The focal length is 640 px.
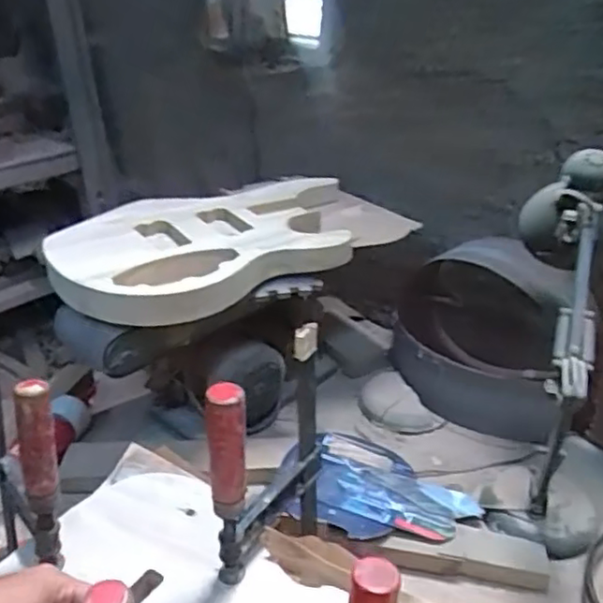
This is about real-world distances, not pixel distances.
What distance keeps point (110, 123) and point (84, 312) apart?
105.5 cm

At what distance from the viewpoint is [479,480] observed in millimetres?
895

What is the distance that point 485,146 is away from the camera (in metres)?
1.089

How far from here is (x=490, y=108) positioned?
3.437 ft

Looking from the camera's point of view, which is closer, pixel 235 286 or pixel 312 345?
pixel 312 345

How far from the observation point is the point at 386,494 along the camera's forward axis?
0.837 m

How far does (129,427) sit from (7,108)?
1.108m

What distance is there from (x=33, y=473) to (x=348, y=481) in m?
0.431

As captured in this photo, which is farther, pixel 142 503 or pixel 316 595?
pixel 142 503

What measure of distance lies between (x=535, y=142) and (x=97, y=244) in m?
0.697

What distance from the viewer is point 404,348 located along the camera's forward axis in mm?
1042

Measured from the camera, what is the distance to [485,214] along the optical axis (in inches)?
43.11

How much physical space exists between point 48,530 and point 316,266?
0.459m

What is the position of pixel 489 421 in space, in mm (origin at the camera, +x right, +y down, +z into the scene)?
(284, 182, 975)

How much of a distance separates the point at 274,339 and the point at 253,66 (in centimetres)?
55.4

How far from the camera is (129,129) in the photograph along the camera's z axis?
1.665 meters

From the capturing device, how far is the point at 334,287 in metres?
1.362

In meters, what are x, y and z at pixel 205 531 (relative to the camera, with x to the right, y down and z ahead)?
(-0.096, 0.229, 0.640)

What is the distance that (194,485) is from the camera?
2.274 feet

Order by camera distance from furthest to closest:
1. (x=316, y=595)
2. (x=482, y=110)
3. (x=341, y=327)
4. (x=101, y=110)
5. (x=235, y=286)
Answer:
(x=101, y=110) → (x=341, y=327) → (x=482, y=110) → (x=235, y=286) → (x=316, y=595)

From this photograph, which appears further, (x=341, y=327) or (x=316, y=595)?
(x=341, y=327)

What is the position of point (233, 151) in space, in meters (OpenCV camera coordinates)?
(-0.158, -0.349, 1.495)

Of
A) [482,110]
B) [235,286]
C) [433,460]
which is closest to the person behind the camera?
[235,286]
